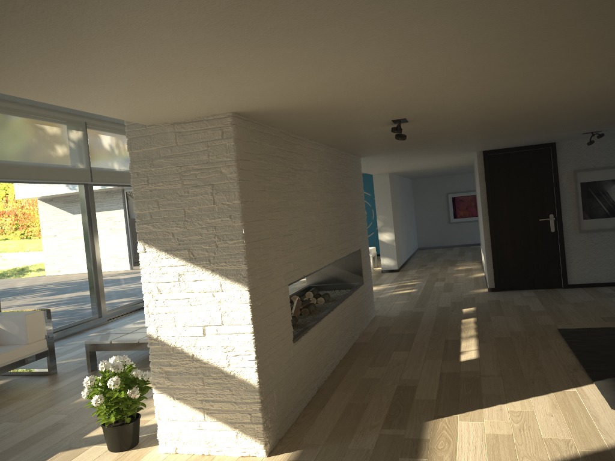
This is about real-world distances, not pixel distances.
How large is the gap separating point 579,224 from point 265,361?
5513 mm

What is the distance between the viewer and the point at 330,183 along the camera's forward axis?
495cm

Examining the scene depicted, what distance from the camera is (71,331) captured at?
23.6 ft

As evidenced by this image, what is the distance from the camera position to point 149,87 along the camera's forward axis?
227cm

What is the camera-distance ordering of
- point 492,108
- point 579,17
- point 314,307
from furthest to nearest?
point 314,307 → point 492,108 → point 579,17

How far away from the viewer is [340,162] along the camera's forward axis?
17.8 ft

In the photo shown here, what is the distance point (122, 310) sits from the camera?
8.41 metres

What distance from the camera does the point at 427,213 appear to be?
14.7m

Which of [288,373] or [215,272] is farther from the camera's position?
[288,373]

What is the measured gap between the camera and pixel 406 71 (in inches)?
95.5

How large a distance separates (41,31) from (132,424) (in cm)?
253

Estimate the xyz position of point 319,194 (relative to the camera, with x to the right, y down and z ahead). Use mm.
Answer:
(100, -251, 4543)

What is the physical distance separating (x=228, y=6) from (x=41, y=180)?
20.6 ft

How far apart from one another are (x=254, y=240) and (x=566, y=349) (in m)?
2.99

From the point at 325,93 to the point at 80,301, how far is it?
19.8 feet

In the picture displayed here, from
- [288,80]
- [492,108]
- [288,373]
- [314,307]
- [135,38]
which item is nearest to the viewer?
[135,38]

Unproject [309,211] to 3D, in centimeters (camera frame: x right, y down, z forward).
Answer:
(1, -10, 421)

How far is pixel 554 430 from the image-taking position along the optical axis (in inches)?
118

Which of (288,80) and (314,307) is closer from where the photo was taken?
(288,80)

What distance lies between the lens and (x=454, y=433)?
10.1ft

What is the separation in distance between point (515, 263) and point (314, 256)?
414 centimetres

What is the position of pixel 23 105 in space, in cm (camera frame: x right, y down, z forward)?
(-356, -148, 666)

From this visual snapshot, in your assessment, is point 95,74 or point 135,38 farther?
point 95,74
